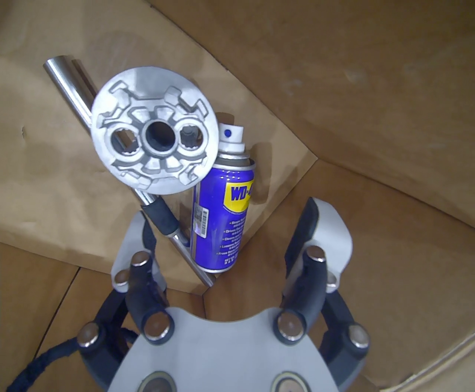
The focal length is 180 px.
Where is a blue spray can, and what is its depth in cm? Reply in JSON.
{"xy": [221, 198], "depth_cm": 12.4}
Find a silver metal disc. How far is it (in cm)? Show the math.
Pixel: (164, 121)
Opposite edges: (91, 130), (218, 130)
Span in pixels = 218 - 91 = 127 px
Actual span: about 5.9 cm
Depth = focal length * actual span / span in pixels = 180 * 5.9 / 127 = 8.4 cm
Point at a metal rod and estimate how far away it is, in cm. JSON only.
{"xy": [65, 75], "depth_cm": 9.5}
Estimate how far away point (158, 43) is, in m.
0.105
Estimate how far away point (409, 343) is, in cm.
7.5
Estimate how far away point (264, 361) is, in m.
0.051
